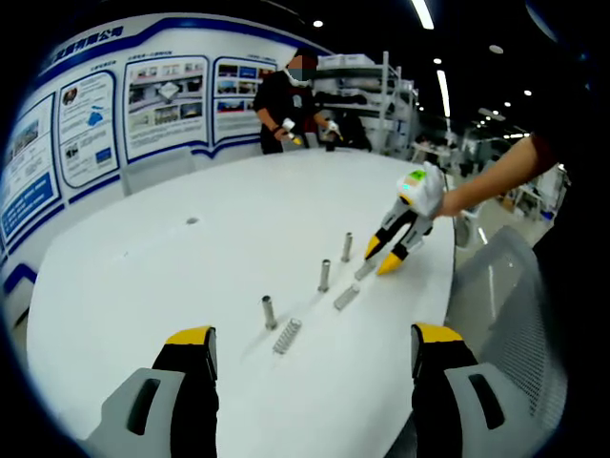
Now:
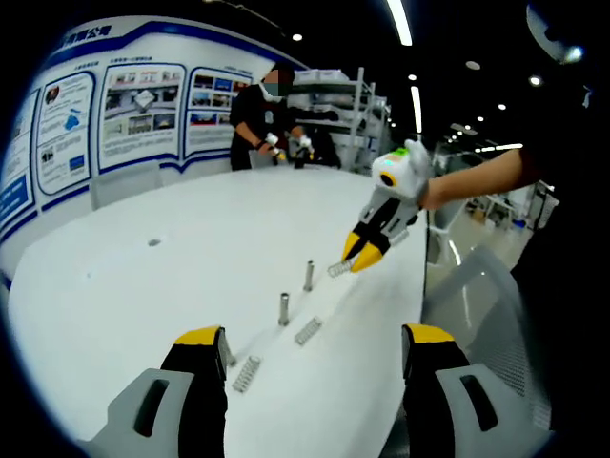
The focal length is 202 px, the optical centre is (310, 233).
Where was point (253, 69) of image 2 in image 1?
[276, 56]
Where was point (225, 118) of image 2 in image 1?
[252, 105]
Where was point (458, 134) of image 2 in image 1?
[487, 119]
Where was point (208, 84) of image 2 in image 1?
[232, 72]
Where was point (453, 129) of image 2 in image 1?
[481, 114]
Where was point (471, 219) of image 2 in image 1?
[500, 206]
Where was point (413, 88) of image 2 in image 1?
[439, 72]
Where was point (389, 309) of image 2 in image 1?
[419, 285]
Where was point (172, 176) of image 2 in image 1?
[203, 162]
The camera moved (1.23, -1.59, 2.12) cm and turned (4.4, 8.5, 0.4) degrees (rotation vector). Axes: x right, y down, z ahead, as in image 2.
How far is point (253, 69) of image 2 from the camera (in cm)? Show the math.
Match in image 1: (276, 56)
Lens distortion: too large to triangulate
Depth by eye ≈ 206.0 cm
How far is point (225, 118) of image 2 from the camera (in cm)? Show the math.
Match in image 1: (252, 105)
Lens distortion: too large to triangulate
Depth by eye ≈ 212.7 cm
